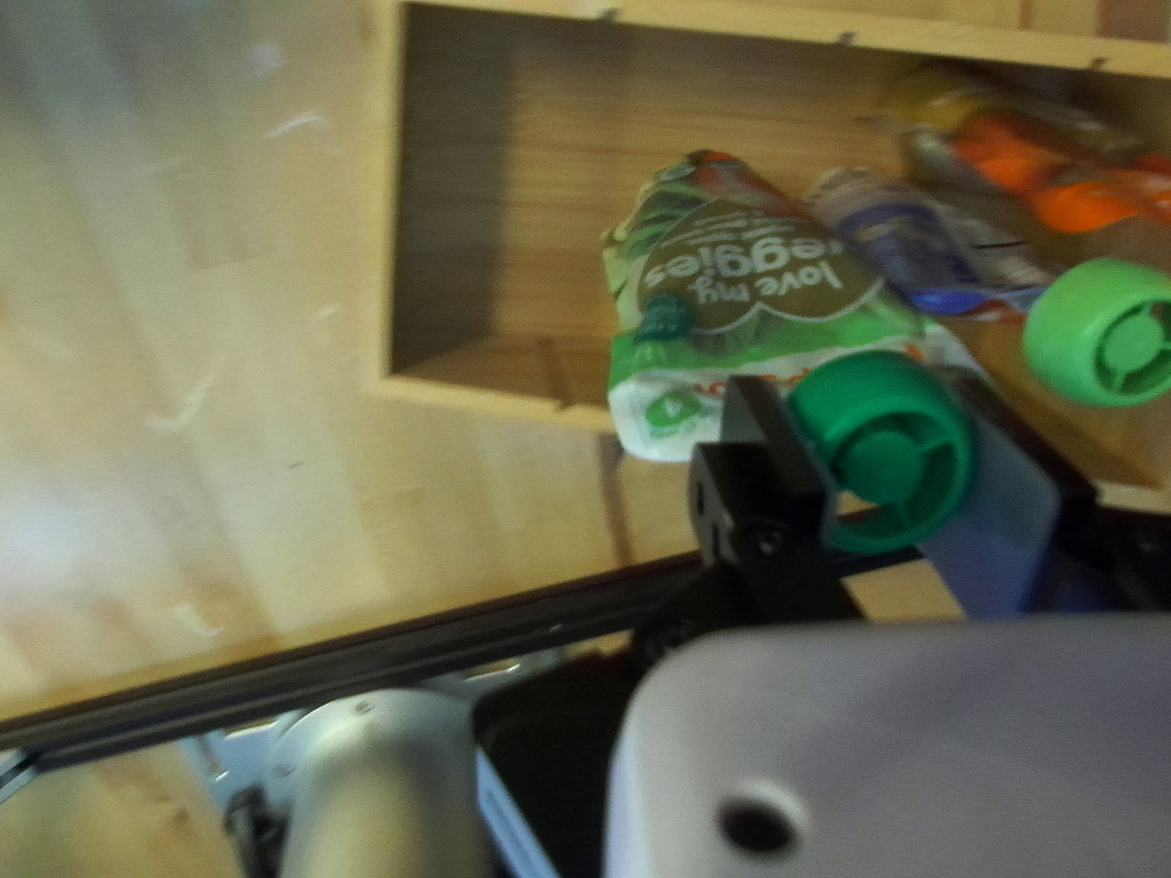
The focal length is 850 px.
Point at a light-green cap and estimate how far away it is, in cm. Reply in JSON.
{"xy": [1113, 332], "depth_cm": 18.5}
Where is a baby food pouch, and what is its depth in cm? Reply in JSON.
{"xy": [749, 301], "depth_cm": 19.1}
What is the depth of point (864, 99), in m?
0.30
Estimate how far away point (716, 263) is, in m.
0.20
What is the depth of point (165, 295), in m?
0.32
